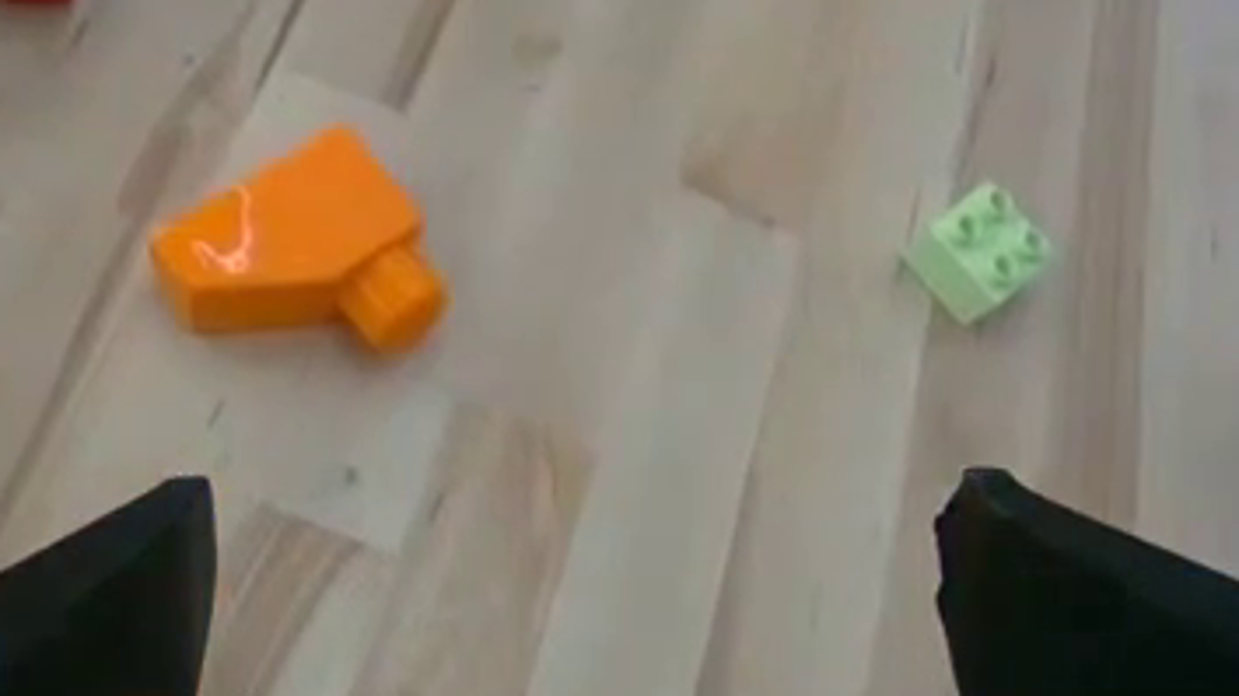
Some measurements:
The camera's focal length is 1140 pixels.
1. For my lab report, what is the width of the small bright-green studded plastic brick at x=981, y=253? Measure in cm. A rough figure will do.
About 4 cm.
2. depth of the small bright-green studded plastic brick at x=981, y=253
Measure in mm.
About 348 mm.
